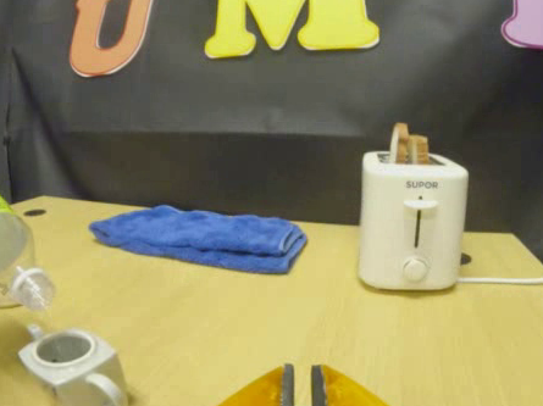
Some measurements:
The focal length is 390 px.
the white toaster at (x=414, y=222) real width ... 5 in
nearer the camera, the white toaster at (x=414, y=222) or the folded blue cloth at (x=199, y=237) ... The white toaster
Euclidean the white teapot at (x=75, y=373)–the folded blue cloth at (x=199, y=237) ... 15 in
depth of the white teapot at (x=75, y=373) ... 7 in
